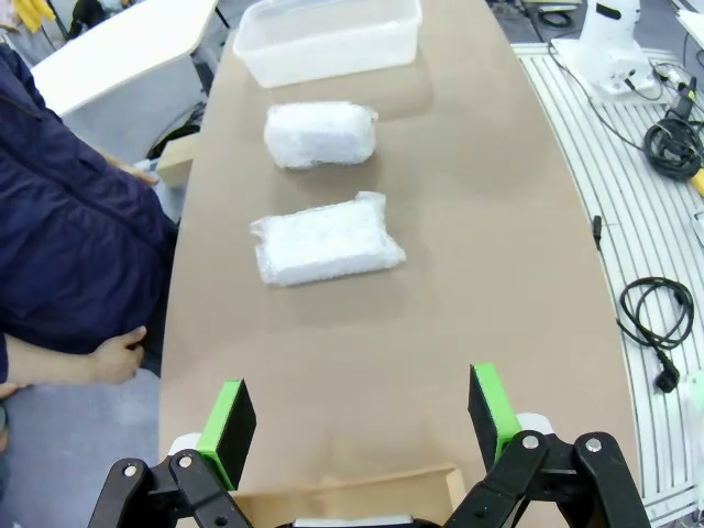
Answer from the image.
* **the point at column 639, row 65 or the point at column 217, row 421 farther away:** The point at column 639, row 65
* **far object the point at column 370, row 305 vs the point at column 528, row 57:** The point at column 528, row 57
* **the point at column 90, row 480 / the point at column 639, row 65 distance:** 241.0 cm
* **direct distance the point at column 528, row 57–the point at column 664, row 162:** 41.1 cm
